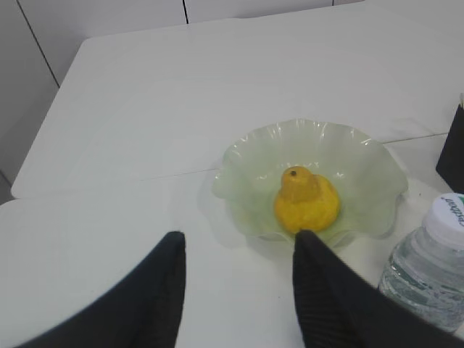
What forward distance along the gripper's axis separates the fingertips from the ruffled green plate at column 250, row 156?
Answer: 35.3 cm
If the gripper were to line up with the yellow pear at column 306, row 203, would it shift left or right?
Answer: right
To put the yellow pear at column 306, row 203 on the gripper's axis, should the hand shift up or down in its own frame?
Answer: down
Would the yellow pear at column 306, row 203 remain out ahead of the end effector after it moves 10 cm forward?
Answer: yep
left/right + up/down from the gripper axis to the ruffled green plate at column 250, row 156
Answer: 2.0 cm to the right; 9.3 cm down
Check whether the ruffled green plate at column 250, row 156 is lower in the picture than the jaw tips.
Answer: nope
